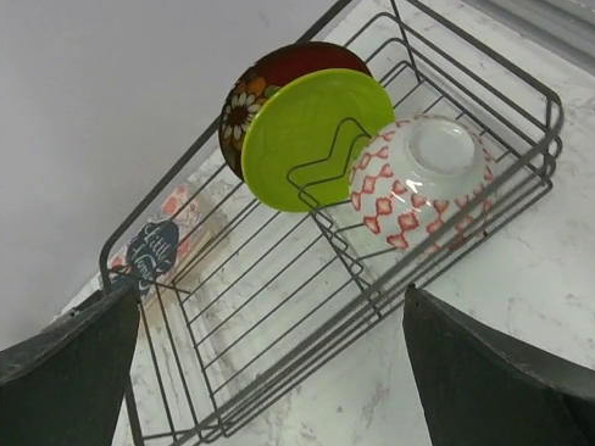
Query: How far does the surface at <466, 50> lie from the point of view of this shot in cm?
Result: 48.5 cm
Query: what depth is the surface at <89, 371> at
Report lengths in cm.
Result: 10.7 cm
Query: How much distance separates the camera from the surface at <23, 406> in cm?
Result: 7.9 cm
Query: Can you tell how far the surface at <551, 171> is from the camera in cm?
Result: 38.4 cm
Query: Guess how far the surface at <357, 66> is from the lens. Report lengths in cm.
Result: 43.9 cm
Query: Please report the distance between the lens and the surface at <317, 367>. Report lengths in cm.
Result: 44.3 cm
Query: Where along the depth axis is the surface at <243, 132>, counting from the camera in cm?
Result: 45.5 cm
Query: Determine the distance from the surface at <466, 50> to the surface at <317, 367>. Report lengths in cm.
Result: 34.4 cm
